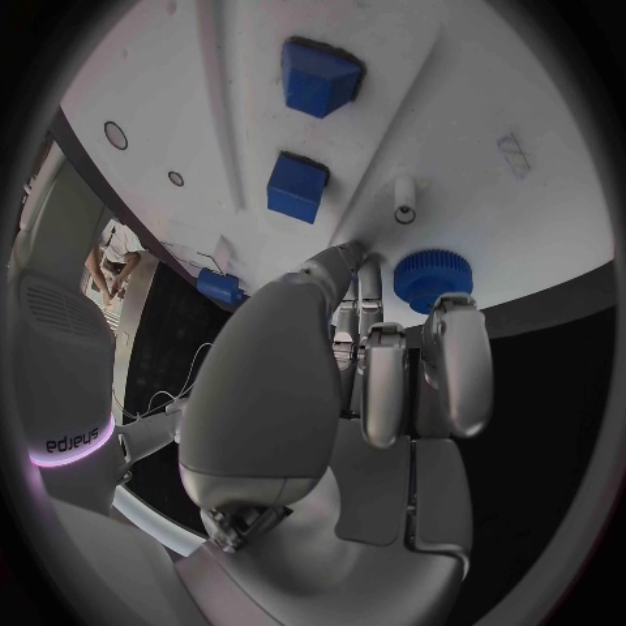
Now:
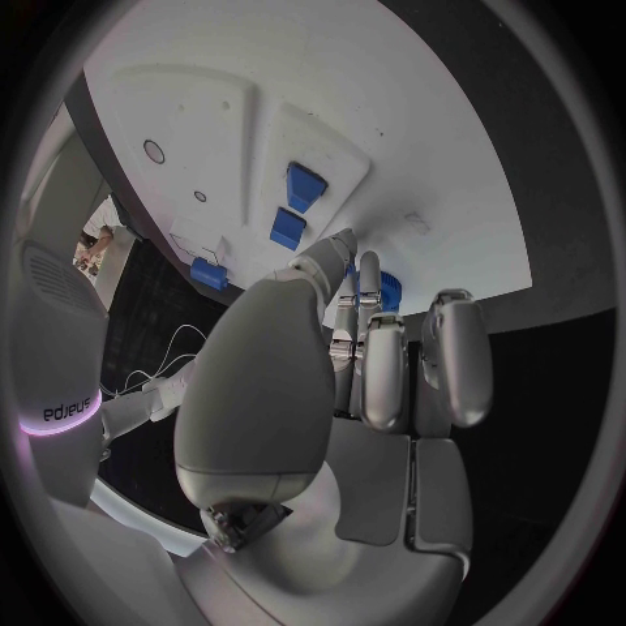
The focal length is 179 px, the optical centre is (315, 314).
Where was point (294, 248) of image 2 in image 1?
[308, 217]
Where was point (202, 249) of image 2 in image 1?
[199, 255]
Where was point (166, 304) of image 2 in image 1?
[191, 321]
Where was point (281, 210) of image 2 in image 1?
[283, 156]
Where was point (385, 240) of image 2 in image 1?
[459, 195]
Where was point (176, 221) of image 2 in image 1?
[166, 225]
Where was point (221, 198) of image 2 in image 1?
[199, 172]
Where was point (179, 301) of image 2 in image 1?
[204, 318]
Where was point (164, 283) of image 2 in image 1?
[189, 301]
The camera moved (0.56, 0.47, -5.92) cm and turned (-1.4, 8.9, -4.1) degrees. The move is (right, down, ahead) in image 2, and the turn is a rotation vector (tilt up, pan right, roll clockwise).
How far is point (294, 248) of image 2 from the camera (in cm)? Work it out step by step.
In image 1: (308, 217)
Lens distortion: too large to triangulate
Estimated depth ≈ 12.7 cm
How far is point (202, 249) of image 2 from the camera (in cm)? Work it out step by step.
In image 1: (199, 255)
Lens distortion: too large to triangulate
Estimated depth ≈ 18.8 cm
